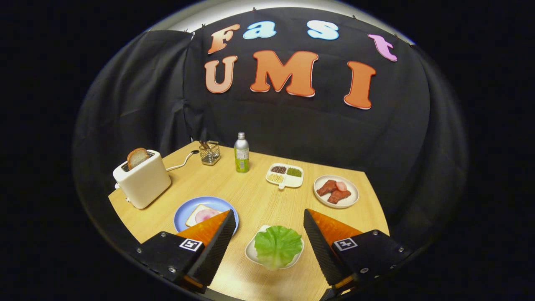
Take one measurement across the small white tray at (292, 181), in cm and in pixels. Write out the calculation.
Physical size ≈ 16.1 cm
Edges: (266, 173), (302, 180)
Size in the image = √((302 - 266)² + (180 - 173)²) = 37 px
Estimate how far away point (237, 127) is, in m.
0.888
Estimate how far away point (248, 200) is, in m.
0.454
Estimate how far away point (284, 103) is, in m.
0.699
